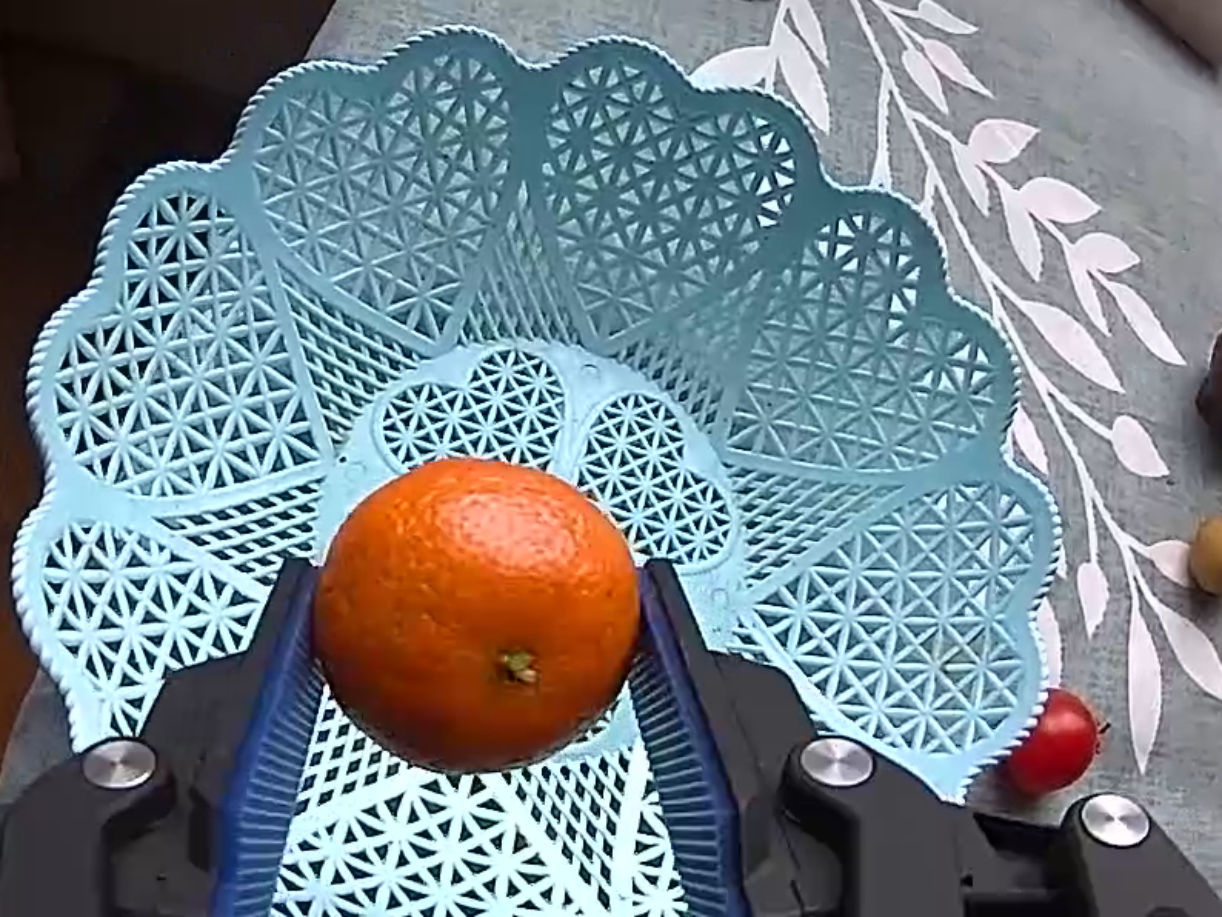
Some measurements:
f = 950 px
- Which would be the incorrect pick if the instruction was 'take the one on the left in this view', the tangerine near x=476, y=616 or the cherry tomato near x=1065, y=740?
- the cherry tomato
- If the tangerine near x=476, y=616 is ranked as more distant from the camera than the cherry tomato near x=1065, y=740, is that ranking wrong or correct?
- wrong
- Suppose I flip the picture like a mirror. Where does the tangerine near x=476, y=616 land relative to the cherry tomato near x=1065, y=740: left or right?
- right
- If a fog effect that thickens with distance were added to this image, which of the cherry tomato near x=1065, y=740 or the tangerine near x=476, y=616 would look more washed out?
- the cherry tomato
